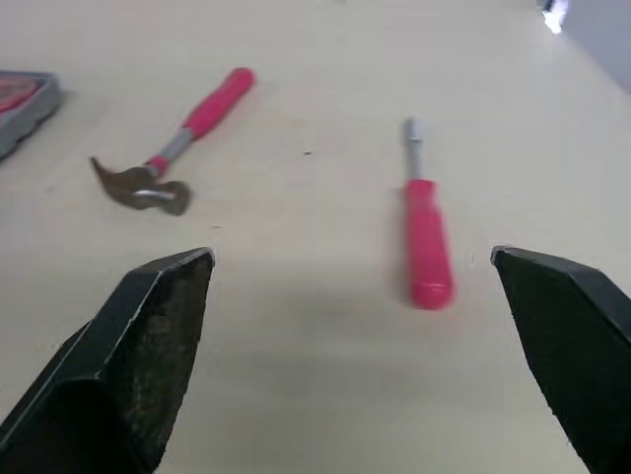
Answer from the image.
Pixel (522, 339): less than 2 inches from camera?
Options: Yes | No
No
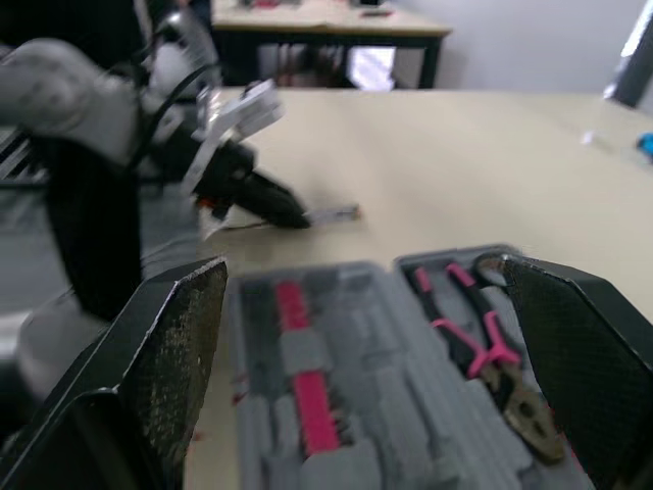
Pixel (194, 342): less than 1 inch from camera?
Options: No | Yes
No
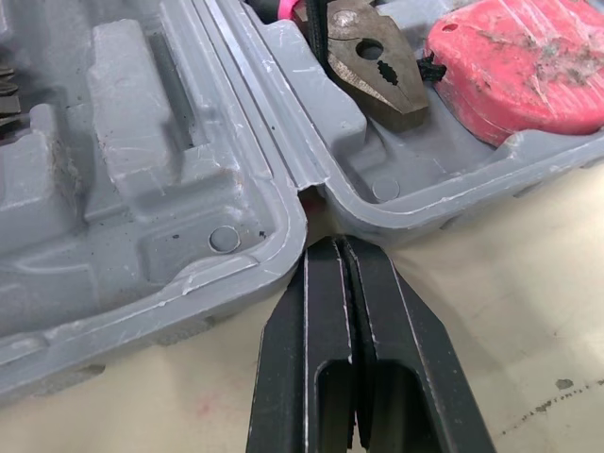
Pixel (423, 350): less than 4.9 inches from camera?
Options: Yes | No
Yes
